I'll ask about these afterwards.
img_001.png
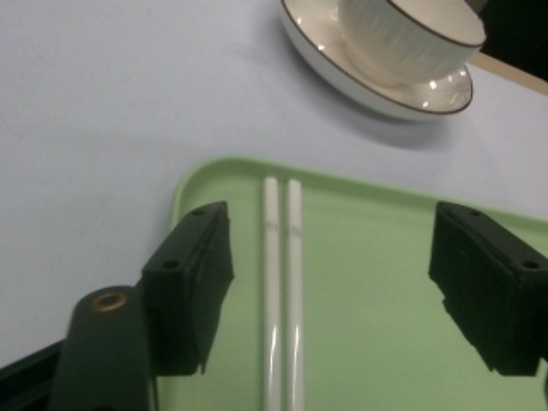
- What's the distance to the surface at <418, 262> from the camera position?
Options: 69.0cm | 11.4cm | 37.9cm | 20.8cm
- 20.8cm
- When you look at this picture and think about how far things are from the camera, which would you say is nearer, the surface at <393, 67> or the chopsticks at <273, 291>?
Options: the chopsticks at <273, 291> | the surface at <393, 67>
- the chopsticks at <273, 291>
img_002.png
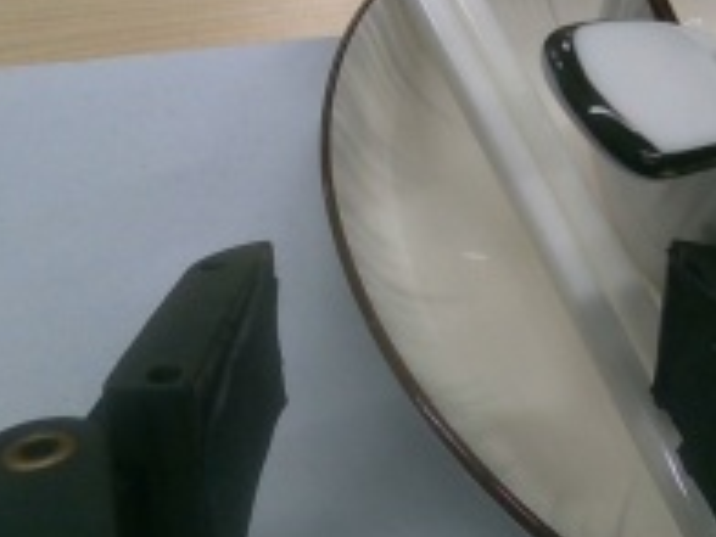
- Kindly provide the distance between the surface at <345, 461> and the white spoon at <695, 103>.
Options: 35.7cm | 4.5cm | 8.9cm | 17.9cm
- 8.9cm
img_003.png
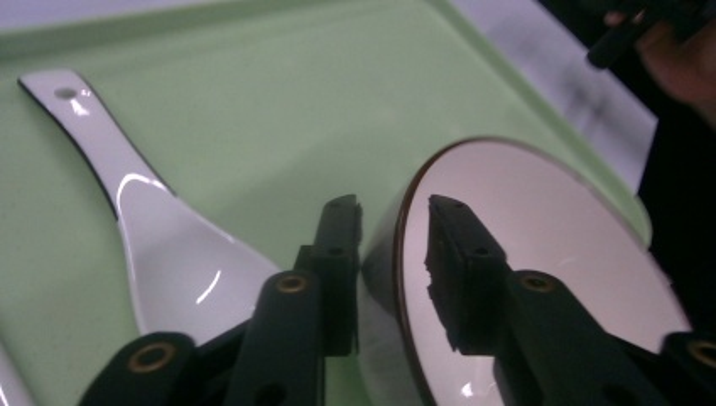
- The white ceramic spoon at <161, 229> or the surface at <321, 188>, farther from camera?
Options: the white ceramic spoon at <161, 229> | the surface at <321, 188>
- the surface at <321, 188>
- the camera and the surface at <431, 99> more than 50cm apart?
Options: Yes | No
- No
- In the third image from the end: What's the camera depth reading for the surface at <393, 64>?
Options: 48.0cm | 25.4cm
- 25.4cm
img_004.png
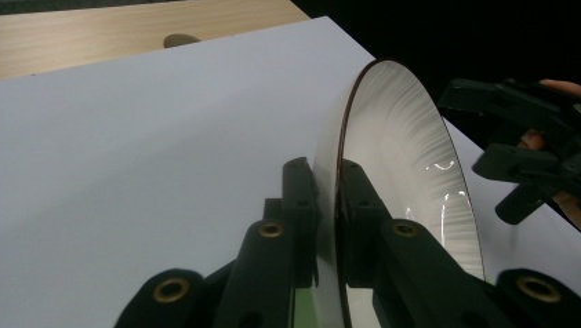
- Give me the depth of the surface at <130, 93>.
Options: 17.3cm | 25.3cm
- 25.3cm
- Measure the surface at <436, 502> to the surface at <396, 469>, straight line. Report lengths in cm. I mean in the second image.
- 0.9cm
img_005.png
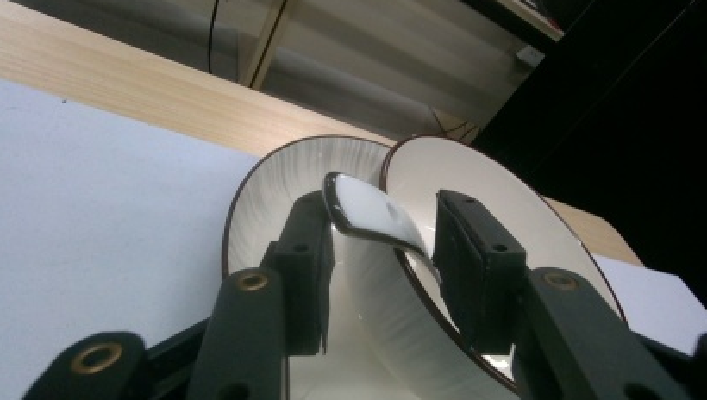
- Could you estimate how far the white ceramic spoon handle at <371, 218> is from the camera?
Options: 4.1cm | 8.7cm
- 8.7cm
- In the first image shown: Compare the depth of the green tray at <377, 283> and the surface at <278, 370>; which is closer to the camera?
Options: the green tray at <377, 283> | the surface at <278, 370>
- the surface at <278, 370>
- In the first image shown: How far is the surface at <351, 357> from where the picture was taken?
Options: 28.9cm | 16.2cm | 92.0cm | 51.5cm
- 16.2cm
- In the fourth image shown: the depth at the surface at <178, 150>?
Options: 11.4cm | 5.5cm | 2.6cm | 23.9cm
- 23.9cm
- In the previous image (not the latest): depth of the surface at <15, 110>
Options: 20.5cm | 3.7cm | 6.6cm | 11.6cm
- 20.5cm
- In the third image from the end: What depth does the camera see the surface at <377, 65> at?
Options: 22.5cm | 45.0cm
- 22.5cm
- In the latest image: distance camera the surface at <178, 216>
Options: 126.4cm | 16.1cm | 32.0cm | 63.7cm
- 16.1cm
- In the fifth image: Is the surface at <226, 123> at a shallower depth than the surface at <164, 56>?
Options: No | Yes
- Yes
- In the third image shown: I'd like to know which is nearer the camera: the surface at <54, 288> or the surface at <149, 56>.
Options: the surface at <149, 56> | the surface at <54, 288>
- the surface at <54, 288>
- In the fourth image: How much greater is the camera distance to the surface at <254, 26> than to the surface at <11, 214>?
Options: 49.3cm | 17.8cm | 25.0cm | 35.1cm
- 25.0cm
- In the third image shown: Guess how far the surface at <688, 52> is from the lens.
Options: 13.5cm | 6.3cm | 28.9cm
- 28.9cm
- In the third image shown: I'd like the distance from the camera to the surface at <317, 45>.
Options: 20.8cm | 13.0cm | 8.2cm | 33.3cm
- 20.8cm
